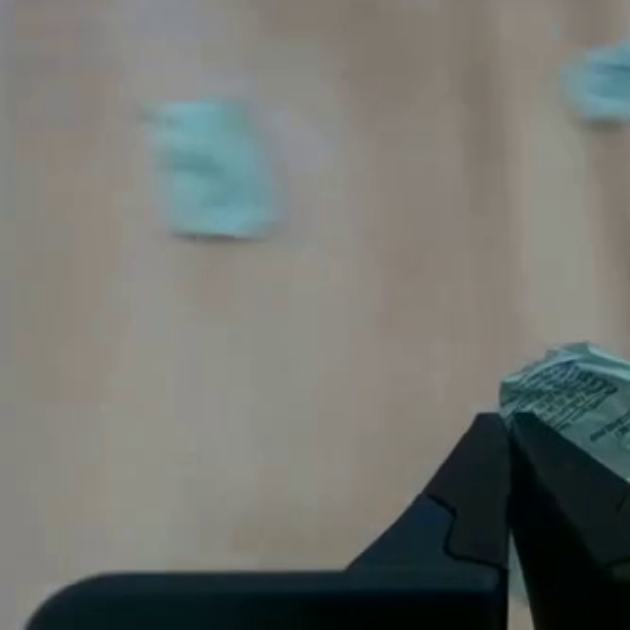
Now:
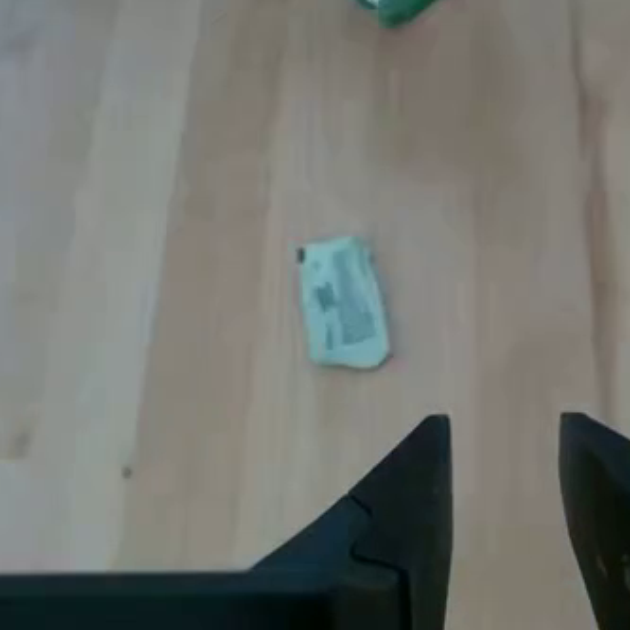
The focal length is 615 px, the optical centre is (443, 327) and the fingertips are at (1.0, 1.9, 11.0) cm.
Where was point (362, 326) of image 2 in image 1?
[235, 194]
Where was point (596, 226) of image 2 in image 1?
[482, 90]
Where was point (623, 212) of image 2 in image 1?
[509, 77]
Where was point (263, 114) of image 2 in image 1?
out of view
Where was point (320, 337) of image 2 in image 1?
[185, 204]
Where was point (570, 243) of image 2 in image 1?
[454, 107]
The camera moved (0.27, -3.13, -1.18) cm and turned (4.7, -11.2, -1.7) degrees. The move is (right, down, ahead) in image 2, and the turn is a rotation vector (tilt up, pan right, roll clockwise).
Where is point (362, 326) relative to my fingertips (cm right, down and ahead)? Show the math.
In image 1: (235, 194)
Lens distortion: small
Corrected for the turn = (235, 194) rotated by (-4.7, 11.2, 1.7) degrees = (367, 247)
Shift in y = 247 − 326 = -79 px
Pixels from centre = 247 − 327 = -80 px
Depth = (focal length × move down − pixels from centre × move ahead) / shift = (615 × (-3.13) − (-80) × (-1.18)) / (-79) = (-1924.95 − 94.4) / (-79) = -2019.35 / (-79) = 25.6 cm
Right of the camera = (x − centre x) × depth / focal length = (362 − 443) × 25.6 / 615 = -3.4 cm
Down from the camera = (y − centre y) × depth / focal length = (326 − 327) × 25.6 / 615 = 0.0 cm
Offset = (right, down, depth) − fingertips = (-3.4, 0.0, 25.6) − (1.0, 1.9, 11.0) = (-4.4, -1.9, 14.6) cm
Between the fingers? no
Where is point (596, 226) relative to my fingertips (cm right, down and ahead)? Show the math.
In image 1: (482, 90)
Lens distortion: small
Corrected for the turn = (482, 90) rotated by (-4.7, 11.2, 1.7) degrees = (609, 143)
Shift in y = 143 − 226 = -83 px
Pixels from centre = 143 − 327 = -184 px
Depth = (focal length × move down − pixels from centre × move ahead) / shift = (615 × (-3.13) − (-184) × (-1.18)) / (-83) = (-1924.95 − 217.12) / (-83) = -2142.07 / (-83) = 25.8 cm
Right of the camera = (x − centre x) × depth / focal length = (596 − 443) × 25.8 / 615 = 6.4 cm
Down from the camera = (y − centre y) × depth / focal length = (226 − 327) × 25.8 / 615 = -4.2 cm
Offset = (right, down, depth) − fingertips = (6.4, -4.2, 25.8) − (1.0, 1.9, 11.0) = (5.4, -6.1, 14.8) cm
Between the fingers? no
